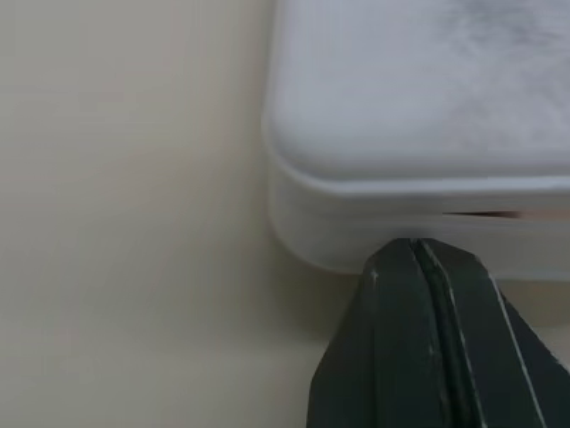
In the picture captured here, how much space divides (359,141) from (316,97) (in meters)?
0.011

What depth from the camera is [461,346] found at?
61mm

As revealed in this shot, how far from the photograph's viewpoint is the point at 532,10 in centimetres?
9.7

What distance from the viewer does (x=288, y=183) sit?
8.7 centimetres

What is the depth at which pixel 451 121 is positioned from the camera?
8.2cm

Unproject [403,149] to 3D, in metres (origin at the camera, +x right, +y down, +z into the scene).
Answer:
(0.017, -0.009, 0.080)

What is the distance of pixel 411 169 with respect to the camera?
8.0 centimetres

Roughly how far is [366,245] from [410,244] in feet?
0.040

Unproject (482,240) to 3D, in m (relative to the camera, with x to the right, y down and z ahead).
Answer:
(0.032, 0.004, 0.088)

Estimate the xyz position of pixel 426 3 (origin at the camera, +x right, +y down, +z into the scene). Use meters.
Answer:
(0.026, -0.039, 0.101)

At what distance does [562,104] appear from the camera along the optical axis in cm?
8.2

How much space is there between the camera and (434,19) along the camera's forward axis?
0.098 metres

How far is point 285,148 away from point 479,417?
0.156ft

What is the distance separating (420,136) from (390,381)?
0.038 m

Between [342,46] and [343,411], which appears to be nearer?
[343,411]

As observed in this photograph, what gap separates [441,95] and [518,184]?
0.061 feet

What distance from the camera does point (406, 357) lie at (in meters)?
0.060

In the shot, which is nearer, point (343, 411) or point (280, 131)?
point (343, 411)

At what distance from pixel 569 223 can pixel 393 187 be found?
0.095 ft

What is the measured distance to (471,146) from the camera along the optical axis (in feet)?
0.259
